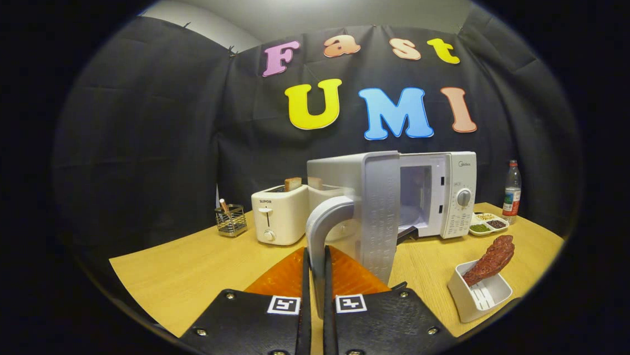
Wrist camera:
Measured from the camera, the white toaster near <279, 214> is 46 cm away.
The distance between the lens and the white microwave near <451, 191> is 32 cm.
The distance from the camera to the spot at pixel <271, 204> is 46 cm.
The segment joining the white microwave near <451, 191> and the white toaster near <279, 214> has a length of 43 cm.
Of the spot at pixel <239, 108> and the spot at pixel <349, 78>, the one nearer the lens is the spot at pixel <349, 78>.
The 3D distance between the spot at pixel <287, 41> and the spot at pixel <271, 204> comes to 129 cm.
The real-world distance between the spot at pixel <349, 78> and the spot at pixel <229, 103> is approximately 76 cm.
